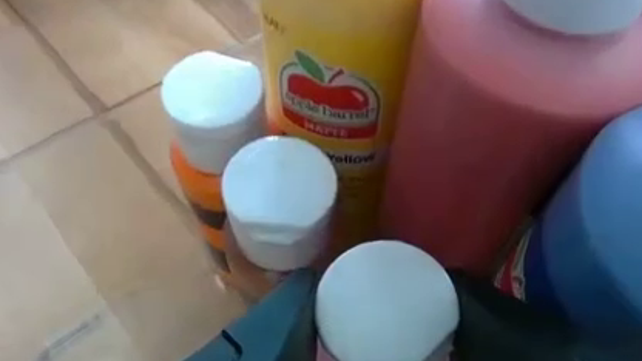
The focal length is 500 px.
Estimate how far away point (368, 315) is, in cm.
9.1
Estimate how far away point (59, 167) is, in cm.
23.8
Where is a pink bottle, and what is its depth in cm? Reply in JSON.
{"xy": [547, 45], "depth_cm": 8.6}
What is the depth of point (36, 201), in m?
0.228
